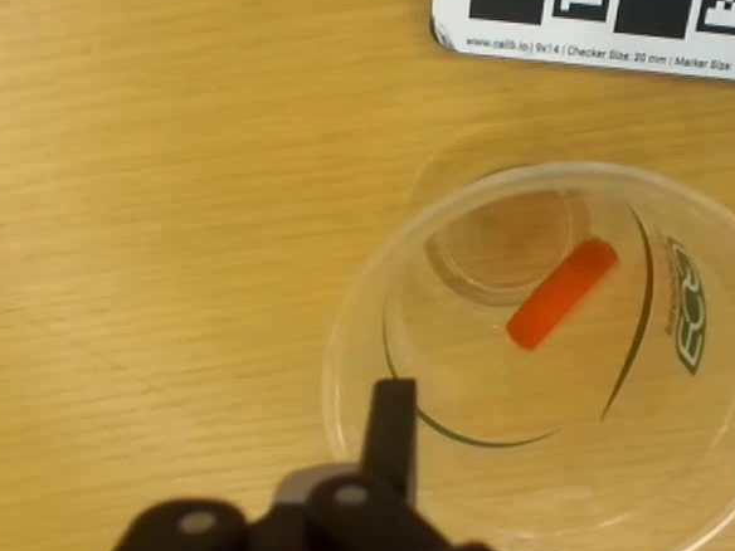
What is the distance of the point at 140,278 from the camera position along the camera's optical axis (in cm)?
28.7

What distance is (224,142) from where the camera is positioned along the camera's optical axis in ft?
0.890

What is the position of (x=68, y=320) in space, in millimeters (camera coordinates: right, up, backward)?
(-91, -14, -292)

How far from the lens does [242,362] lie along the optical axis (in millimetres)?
296

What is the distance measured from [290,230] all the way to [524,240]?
70mm

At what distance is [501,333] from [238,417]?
3.53 inches

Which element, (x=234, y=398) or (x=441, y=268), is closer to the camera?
(x=441, y=268)

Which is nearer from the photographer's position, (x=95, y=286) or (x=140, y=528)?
(x=140, y=528)

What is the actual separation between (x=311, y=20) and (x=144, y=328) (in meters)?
0.108

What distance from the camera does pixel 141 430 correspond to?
0.306m

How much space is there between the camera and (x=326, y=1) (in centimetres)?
25.6

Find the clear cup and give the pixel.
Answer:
[507, 495]

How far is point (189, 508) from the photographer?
4.51 inches

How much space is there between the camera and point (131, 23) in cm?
26.0

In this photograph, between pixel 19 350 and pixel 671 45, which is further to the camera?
pixel 19 350

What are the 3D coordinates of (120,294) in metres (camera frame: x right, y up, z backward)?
(-0.075, -0.006, -0.289)

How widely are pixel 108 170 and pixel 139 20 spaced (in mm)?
44

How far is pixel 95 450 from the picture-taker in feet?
1.014
